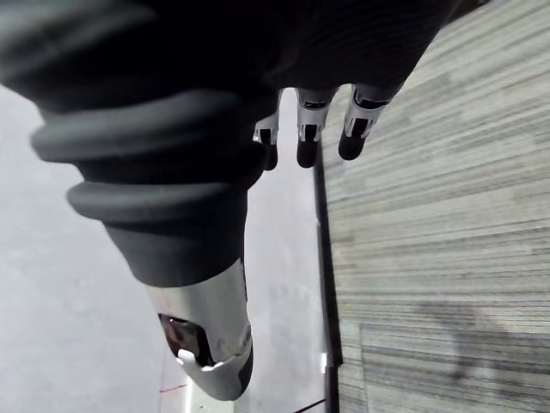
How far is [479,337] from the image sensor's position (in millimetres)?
503

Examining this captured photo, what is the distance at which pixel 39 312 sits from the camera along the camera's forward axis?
28.8cm

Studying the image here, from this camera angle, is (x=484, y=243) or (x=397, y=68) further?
(x=484, y=243)

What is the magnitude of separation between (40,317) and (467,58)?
0.96 metres

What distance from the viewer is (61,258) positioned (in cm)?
31.5

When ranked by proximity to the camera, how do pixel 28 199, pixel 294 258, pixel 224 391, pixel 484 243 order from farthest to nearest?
pixel 294 258 → pixel 484 243 → pixel 28 199 → pixel 224 391

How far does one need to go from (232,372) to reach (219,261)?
0.149ft

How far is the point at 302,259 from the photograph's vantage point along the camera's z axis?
0.72 metres

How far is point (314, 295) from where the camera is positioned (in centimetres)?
71.7

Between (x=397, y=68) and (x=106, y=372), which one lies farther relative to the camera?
(x=106, y=372)

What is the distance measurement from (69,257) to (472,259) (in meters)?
0.71

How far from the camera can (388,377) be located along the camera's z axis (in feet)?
1.95

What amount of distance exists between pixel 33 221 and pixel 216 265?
1.155 feet

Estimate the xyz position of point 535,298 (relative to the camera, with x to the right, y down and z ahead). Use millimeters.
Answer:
(485, 148, 462)

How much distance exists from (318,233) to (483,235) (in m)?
0.38

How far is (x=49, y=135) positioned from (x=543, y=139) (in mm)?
752

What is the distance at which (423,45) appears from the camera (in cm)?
7.0

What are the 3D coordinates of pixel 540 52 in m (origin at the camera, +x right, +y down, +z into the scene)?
(0.581, -0.348, 0.531)

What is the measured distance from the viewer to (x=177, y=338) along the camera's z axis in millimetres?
77

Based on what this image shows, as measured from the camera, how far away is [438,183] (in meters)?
0.62

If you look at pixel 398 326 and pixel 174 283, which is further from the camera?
pixel 398 326

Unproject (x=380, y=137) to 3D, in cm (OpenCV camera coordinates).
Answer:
(32.2, -22.8, 74.9)

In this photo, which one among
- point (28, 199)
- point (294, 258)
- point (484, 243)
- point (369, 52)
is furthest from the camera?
point (294, 258)
